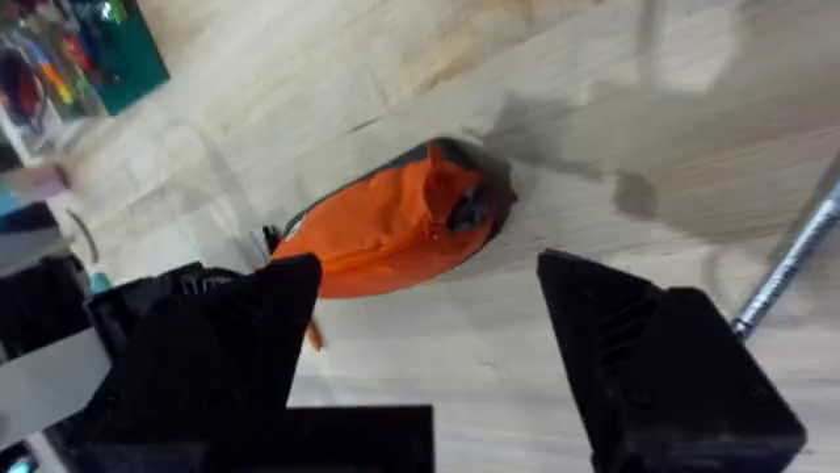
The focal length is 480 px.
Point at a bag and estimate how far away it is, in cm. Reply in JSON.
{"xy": [398, 227], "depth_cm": 27.0}
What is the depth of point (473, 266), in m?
0.350
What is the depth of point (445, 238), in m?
0.267
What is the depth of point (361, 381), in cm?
49.8
